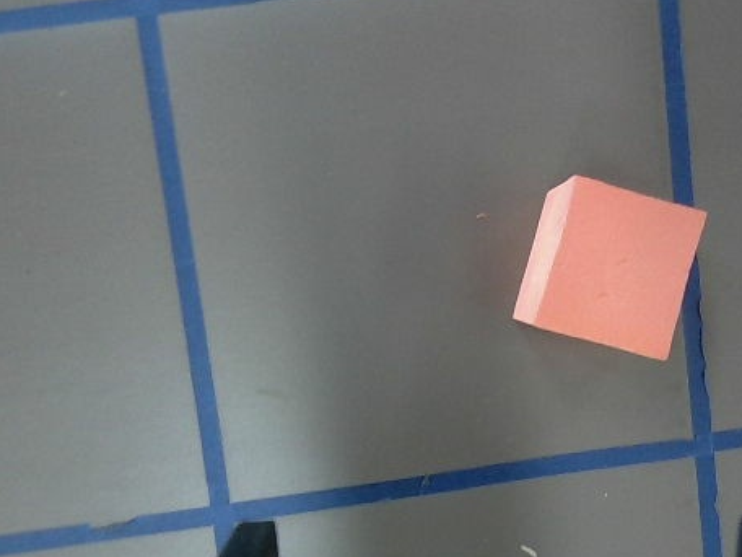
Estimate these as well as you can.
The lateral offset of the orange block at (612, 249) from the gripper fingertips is 5.1 centimeters right.
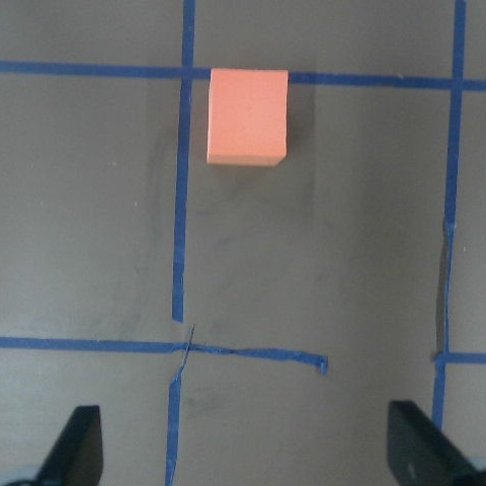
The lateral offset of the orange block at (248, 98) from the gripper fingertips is 1.7 centimeters right.
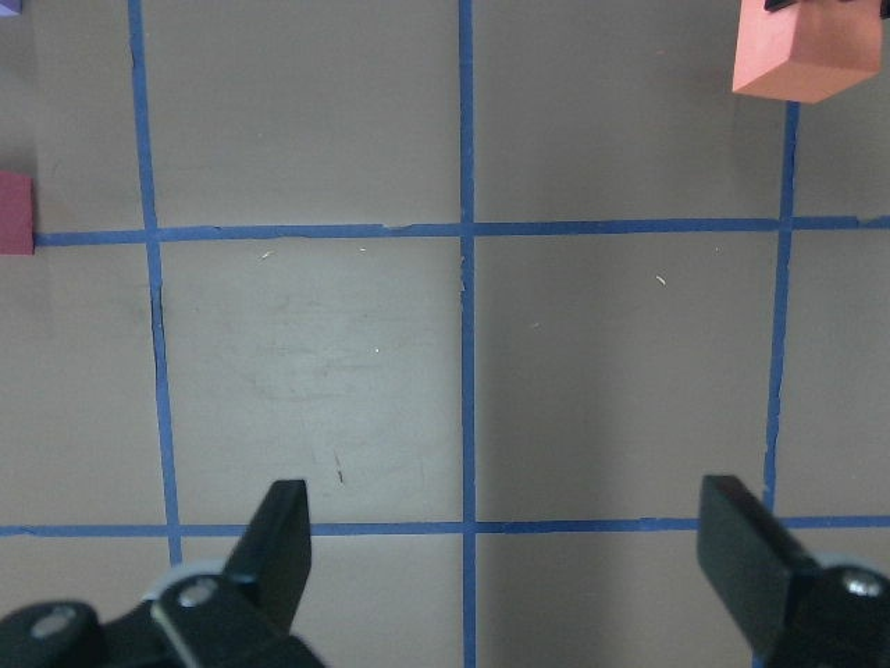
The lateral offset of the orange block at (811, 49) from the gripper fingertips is 16.9 centimeters right.
